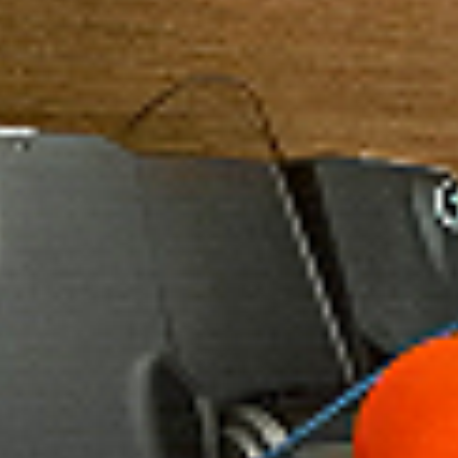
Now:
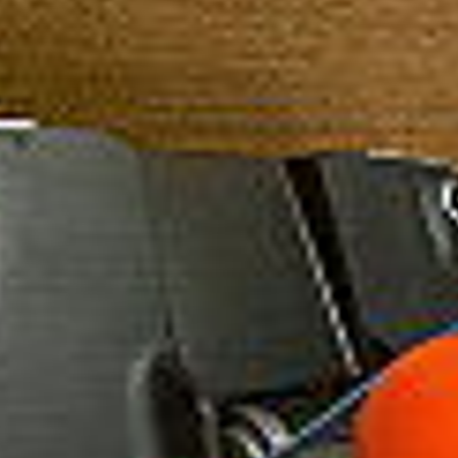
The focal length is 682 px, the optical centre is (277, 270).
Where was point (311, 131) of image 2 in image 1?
[305, 136]
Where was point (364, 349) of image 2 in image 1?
[356, 348]
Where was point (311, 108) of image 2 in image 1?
[306, 114]
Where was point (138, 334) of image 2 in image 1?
[138, 334]
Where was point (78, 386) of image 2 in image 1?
[78, 387]
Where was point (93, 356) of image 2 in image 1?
[93, 357]
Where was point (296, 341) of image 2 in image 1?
[291, 342]
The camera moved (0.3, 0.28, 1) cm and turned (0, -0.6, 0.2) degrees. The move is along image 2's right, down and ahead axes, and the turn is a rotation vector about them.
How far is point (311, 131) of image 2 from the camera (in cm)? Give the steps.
Match in image 1: (305, 136)
Lens distortion: small
Without the rotation = (305, 136) rotated by (0, 0.6, -0.2) degrees = (312, 136)
Disparity in y = 136 - 131 = 5 px, too small to triangulate
Estimated depth ≈ 90.6 cm
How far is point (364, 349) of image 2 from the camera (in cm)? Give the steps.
Match in image 1: (356, 348)
Lens distortion: small
Without the rotation = (356, 348) rotated by (0, 0.6, -0.2) degrees = (364, 348)
Disparity in y = 348 - 349 = -1 px, too small to triangulate
Estimated depth ≈ 62.4 cm
